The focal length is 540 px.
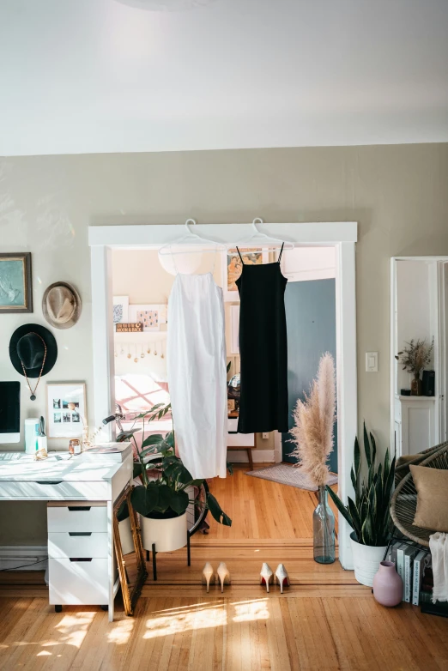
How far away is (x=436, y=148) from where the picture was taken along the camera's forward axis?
322cm

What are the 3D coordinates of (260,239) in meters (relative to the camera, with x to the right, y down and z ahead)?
(0.22, -0.57, 3.24)

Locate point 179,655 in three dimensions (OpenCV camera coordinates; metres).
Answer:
(-0.20, 1.45, 2.45)

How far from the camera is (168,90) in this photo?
2582 mm

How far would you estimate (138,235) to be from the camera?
3254 mm

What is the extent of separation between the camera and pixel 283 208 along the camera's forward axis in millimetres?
3256

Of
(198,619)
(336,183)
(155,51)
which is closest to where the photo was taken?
(155,51)

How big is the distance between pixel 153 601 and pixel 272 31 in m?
2.81

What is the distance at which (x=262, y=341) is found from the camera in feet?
10.8

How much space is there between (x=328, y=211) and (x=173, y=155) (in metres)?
0.99

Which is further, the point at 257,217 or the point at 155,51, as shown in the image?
the point at 257,217

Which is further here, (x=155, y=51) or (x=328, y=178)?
(x=328, y=178)

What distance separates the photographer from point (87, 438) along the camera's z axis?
3.28 m

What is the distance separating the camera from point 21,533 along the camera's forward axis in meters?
3.34

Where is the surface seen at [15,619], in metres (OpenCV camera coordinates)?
(-1.08, 1.47, 2.78)

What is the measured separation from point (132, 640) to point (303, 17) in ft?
9.11

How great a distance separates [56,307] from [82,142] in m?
0.99

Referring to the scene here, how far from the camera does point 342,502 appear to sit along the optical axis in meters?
3.30

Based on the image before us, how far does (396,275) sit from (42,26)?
224 cm

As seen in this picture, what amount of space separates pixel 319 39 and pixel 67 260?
6.28 ft

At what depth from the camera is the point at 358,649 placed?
246cm

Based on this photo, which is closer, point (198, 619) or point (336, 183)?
point (198, 619)

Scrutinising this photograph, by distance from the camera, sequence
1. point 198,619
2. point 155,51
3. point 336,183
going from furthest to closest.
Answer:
point 336,183, point 198,619, point 155,51
